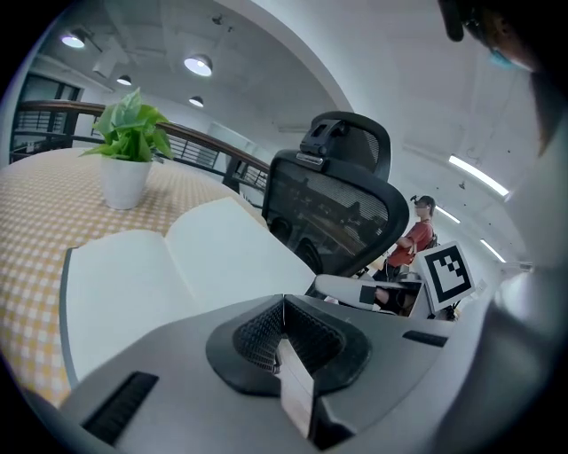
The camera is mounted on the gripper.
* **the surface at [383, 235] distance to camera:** 24.3 cm
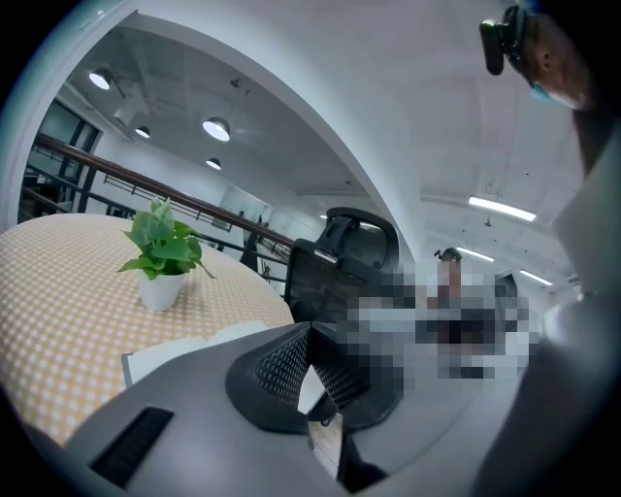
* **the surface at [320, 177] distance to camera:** 387.3 cm
